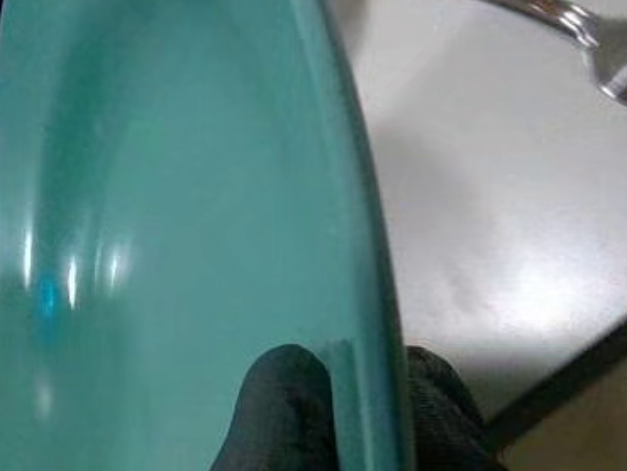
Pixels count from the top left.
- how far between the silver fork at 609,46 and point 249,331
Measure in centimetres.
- around 14.7 centimetres
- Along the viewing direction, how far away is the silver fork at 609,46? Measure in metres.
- around 0.209 metres
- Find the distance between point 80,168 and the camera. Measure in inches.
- around 7.7 inches
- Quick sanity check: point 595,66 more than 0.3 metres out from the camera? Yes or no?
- no
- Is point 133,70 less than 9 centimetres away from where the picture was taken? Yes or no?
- no
